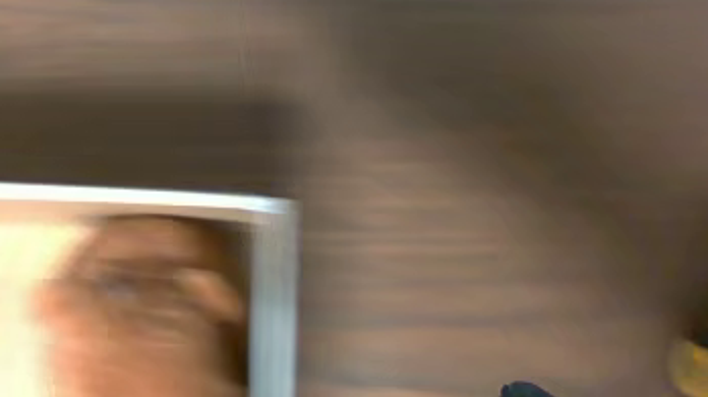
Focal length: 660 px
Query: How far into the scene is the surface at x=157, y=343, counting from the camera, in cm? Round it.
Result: 20 cm
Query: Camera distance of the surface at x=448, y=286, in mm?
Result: 307 mm
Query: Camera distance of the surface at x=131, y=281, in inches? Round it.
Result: 8 in
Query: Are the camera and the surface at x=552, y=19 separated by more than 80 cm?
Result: No
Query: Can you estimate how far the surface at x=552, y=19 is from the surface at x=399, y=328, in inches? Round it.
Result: 6 in
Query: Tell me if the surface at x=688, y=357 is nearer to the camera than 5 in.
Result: No
